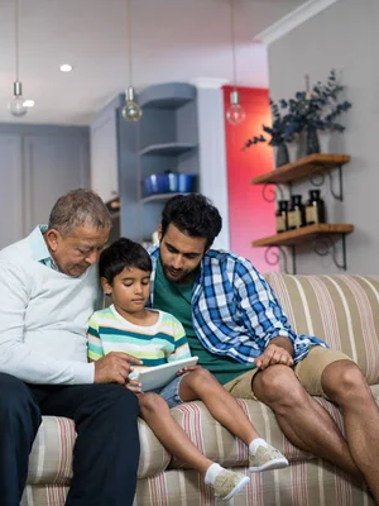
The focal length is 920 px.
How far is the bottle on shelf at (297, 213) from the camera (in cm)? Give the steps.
Edge pixels: (295, 194), (297, 228)
Physical size ≈ 19.8 cm
Apparent size = √((297 - 295)² + (228 - 194)²) = 34 px
Depth = focal length × physical size / apparent size = 920 × 19.8 / 34 = 535.8 cm
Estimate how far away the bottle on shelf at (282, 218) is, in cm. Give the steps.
Edge pixels: (282, 199), (281, 232)
Physical size ≈ 19.5 cm
Apparent size = √((282 - 281)² + (232 - 199)²) = 33 px
Depth = focal length × physical size / apparent size = 920 × 19.5 / 33 = 543.6 cm
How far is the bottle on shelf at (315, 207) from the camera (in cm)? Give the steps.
Edge pixels: (314, 188), (316, 224)
Physical size ≈ 19.9 cm
Apparent size = √((316 - 314)² + (224 - 188)²) = 36 px
Depth = focal length × physical size / apparent size = 920 × 19.9 / 36 = 508.6 cm
